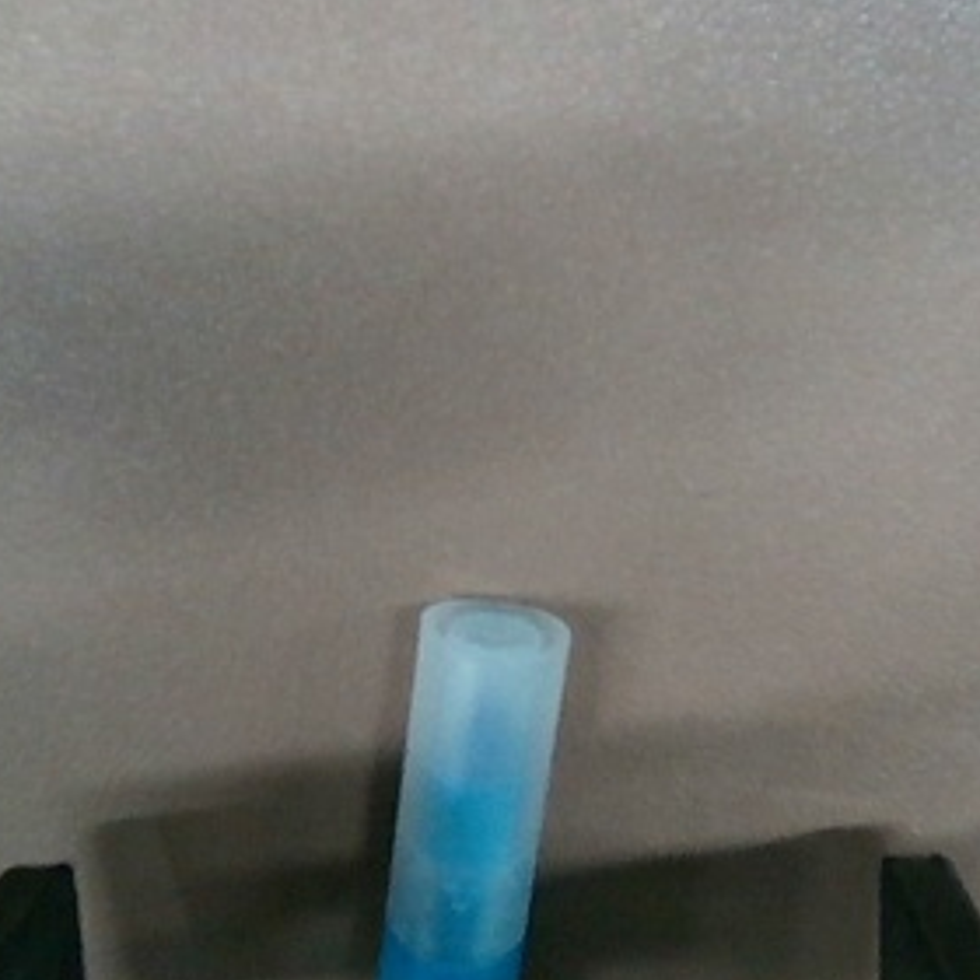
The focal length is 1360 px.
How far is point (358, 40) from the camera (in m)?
0.129
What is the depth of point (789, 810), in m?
0.148
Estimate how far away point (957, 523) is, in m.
0.140
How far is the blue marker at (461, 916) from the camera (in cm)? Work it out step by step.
Physical size ≈ 1.5 cm
Edges: (386, 907), (525, 925)
Size in the image = √((525 - 386)² + (925 - 907)²) = 140 px
Distance from the camera = focal length × physical size / size in the image = 1360 × 1.5 / 140 = 14.6 cm
